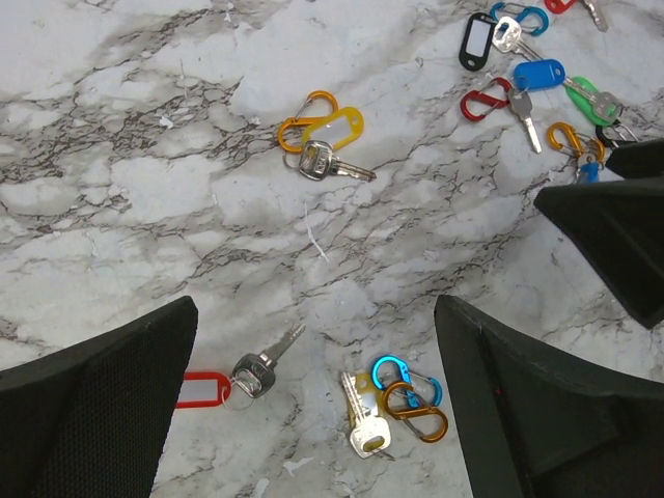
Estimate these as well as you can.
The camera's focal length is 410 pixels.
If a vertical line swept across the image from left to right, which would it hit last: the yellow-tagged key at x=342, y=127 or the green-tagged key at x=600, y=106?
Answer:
the green-tagged key
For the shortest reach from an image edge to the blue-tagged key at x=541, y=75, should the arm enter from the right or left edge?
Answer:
right
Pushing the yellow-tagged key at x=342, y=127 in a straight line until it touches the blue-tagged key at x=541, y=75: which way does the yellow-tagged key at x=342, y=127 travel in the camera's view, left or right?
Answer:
right
